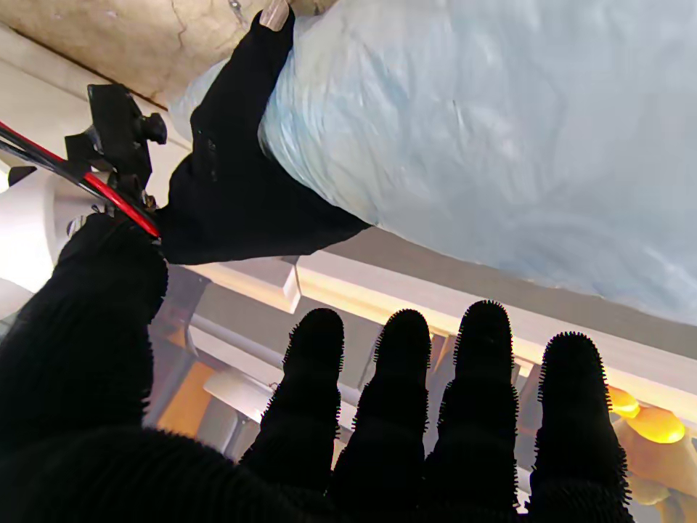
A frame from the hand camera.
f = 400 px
- the point at (234, 342) behind the point at (369, 351) (depth): 4 inches
- distance from camera to the point at (360, 339): 20 inches
- the point at (443, 325) distance from lens: 18 inches
- range the point at (686, 445) to the point at (360, 339): 13 inches
- the point at (245, 396) distance to camera: 22 inches
